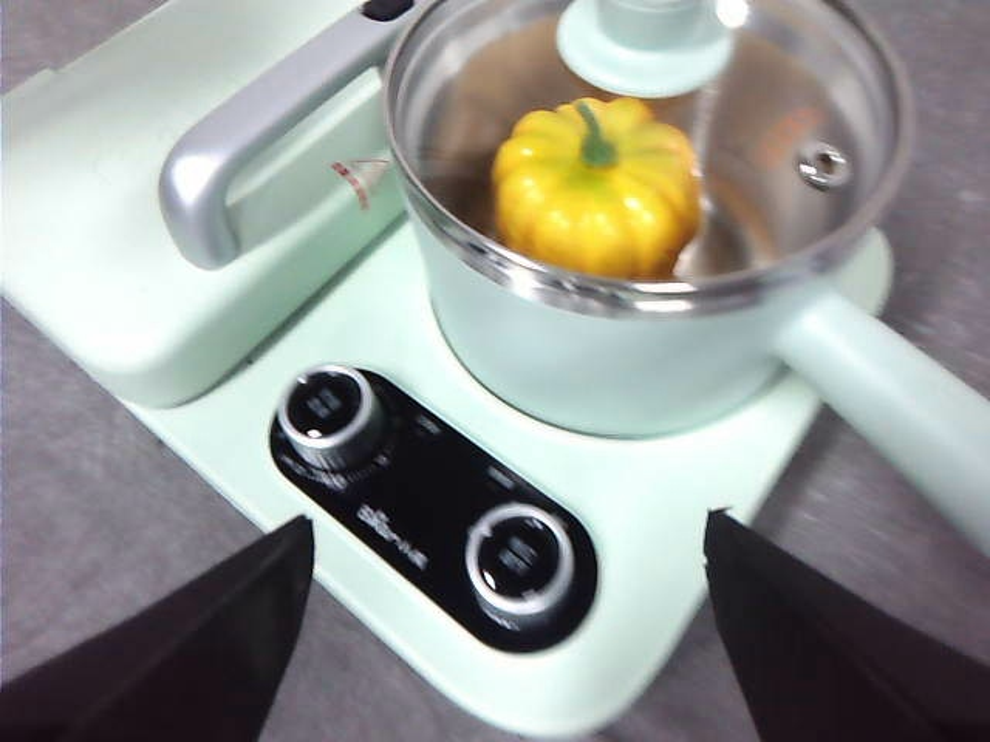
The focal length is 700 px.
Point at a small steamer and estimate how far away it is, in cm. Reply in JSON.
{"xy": [617, 348], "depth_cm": 20.1}
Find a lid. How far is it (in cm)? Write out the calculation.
Position in the image: (650, 47)
Edge pixels: (398, 154), (907, 154)
Size in the image = 907 - 398 = 509 px
True size ≈ 15.0 cm
Distance = focal length × true size / size in the image = 700 × 15.0 / 509 = 20.6 cm
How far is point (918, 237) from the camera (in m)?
0.36
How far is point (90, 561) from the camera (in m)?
0.29
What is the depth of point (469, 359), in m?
0.27
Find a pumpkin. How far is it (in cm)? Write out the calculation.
Position in the image: (596, 186)
Edge pixels: (494, 189), (698, 189)
Size in the image = 698 - 494 = 204 px
True size ≈ 7.5 cm
Distance = focal length × true size / size in the image = 700 × 7.5 / 204 = 25.7 cm
